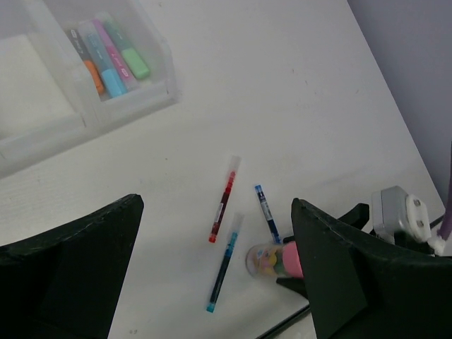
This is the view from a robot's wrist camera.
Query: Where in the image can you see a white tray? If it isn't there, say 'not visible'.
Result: (x=134, y=106)
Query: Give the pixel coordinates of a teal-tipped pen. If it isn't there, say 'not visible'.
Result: (x=222, y=272)
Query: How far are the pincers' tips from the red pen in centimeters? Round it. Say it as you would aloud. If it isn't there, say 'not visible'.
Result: twenty-seven centimetres
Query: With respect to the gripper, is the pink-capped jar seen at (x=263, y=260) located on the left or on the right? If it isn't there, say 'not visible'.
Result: right
